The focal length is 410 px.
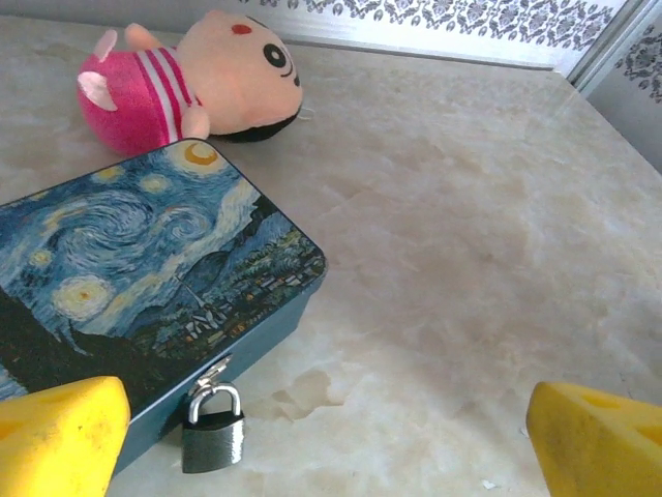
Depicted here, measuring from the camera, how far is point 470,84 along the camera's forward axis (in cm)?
57.9

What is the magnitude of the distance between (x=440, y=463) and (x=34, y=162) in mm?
362

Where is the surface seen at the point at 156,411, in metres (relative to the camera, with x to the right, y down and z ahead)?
(-0.072, 0.069, 0.174)

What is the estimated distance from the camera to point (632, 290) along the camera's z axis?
0.40 metres

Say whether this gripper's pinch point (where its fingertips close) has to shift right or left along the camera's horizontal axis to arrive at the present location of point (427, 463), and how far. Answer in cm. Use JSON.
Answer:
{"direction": "right", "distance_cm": 6.4}

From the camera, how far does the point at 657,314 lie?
0.39 metres

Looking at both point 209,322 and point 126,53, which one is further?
point 126,53

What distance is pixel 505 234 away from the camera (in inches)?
15.90

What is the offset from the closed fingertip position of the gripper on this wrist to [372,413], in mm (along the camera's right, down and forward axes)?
(31, 71, 170)

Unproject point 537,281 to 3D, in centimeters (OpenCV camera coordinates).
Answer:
(19.8, 2.7, 37.6)

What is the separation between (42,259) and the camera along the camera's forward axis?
188 mm

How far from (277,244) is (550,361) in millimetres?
248

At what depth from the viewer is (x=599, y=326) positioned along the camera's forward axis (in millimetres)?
363

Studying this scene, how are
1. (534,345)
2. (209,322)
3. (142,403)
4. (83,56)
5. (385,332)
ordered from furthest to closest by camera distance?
(83,56) → (534,345) → (385,332) → (209,322) → (142,403)

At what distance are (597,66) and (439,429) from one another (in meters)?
0.72

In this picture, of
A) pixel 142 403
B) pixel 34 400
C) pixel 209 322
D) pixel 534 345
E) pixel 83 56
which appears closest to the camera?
pixel 34 400

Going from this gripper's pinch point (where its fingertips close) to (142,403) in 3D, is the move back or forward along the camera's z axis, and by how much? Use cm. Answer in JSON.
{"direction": "forward", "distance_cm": 7.1}

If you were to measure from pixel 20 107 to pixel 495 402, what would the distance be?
1.460 feet

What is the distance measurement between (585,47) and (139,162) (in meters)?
0.77

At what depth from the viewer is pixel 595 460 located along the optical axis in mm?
72

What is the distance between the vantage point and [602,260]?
0.42 metres

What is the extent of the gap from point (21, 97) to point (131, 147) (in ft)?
0.42

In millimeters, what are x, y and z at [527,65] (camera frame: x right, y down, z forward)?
(340, -312, 676)

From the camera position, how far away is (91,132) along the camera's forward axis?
342 millimetres

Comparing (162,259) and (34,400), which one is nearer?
(34,400)

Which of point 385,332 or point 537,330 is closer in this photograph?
point 385,332

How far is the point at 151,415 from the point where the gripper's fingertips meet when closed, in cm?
11.6
